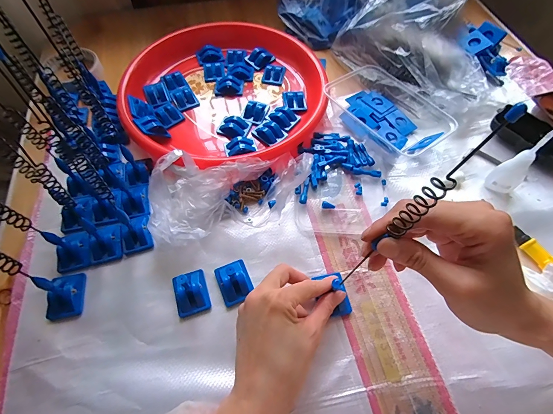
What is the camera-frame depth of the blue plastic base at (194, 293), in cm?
32.4
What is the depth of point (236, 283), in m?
0.32
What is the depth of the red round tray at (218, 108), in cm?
46.1
